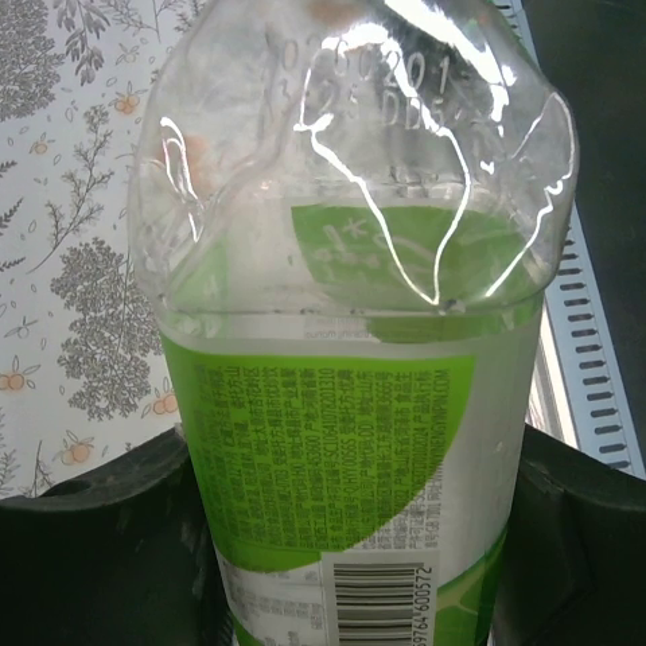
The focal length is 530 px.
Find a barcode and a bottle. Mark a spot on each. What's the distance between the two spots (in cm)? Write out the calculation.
Barcode: at (382, 598), depth ≈ 7.5 cm
Bottle: at (267, 236), depth ≈ 6.0 cm
Gap in the image plane ≈ 5.1 cm
Depth gap = 7.5 - 6.0 = 1.5 cm
Straight-line distance = √(gap in the image plane² + depth gap²) = √(5.1² + 1.5²) = 5.3 cm
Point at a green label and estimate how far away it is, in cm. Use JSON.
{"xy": [314, 447], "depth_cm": 6.3}
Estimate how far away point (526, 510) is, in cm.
8.1
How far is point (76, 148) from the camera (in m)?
0.366
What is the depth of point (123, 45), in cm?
39.0
